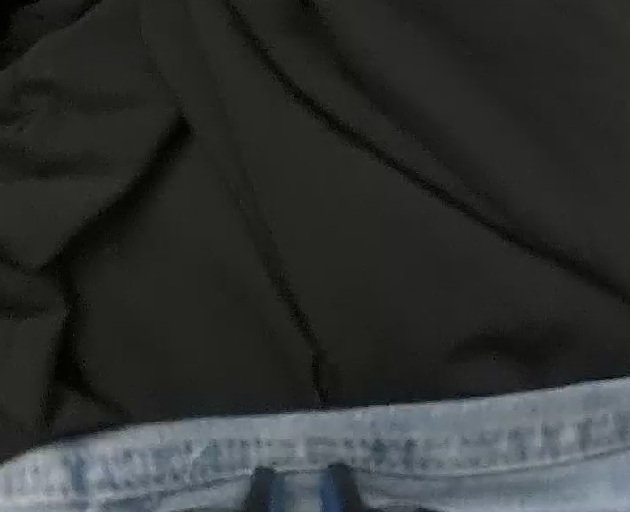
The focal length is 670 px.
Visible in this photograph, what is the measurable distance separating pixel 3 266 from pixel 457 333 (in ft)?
0.311

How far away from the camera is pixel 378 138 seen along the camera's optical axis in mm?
128

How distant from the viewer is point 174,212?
13.3cm

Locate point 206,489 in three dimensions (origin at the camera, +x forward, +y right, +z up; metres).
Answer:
(0.129, -0.023, -0.048)

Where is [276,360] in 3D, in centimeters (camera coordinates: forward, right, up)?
(13.0, -0.8, -2.1)

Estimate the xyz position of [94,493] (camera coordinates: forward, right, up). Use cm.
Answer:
(12.7, -4.7, -5.0)

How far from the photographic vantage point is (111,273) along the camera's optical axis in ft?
0.437

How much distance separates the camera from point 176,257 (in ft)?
0.434

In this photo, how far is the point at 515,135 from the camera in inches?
4.95

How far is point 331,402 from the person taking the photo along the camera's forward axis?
13.0cm

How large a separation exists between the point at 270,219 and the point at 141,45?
1.95 inches

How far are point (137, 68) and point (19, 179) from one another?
3.5 cm

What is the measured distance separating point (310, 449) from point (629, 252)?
8.0 cm

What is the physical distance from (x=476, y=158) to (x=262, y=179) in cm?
4.2

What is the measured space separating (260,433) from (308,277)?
0.033 meters

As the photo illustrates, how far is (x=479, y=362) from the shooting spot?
0.130m

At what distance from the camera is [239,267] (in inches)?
5.14

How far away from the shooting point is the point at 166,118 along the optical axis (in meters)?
0.133
